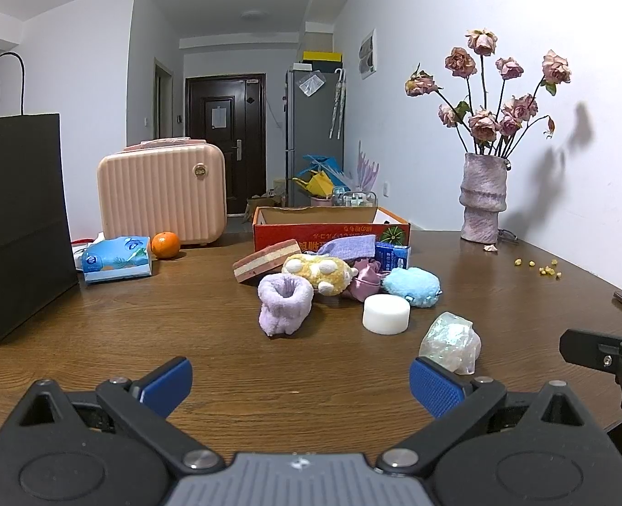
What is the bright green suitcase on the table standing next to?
The suitcase is pale pink, not bright green, and it stands near an orange fruit.

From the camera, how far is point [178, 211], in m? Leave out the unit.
0.734

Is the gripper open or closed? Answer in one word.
Open

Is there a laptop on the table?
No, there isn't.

